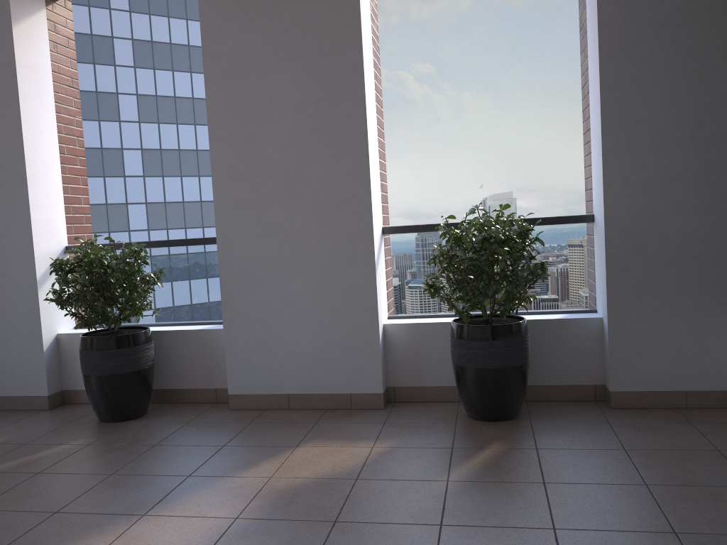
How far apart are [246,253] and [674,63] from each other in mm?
2645

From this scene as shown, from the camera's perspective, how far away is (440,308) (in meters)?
4.05

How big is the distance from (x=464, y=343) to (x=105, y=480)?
1.91 m

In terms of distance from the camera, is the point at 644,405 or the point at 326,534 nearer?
the point at 326,534

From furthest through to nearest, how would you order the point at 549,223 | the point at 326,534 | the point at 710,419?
the point at 549,223
the point at 710,419
the point at 326,534

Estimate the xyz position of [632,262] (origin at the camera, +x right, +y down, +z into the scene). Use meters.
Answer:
(1.49, -0.06, 3.48)

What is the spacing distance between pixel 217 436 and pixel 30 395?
1.67 m

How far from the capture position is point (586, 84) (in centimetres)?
388

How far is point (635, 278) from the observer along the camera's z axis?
137 inches

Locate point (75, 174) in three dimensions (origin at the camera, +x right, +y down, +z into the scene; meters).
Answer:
(-2.13, -0.72, 4.66)

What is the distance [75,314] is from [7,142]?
1.29 m

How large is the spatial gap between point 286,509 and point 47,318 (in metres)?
2.63

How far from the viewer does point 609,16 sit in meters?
3.40

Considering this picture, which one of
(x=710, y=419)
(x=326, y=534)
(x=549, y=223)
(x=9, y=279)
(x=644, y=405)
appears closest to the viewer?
(x=326, y=534)

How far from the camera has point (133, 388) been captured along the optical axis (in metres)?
3.86

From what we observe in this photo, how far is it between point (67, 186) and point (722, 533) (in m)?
4.41

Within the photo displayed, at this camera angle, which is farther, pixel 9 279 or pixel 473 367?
pixel 9 279

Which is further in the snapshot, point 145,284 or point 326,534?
point 145,284

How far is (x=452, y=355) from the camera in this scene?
3.54 meters

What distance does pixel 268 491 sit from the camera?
2.71 meters

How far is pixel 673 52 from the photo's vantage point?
336 cm

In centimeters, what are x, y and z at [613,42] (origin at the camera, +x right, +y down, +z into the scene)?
(135, -124, 341)

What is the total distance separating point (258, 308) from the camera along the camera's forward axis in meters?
3.92
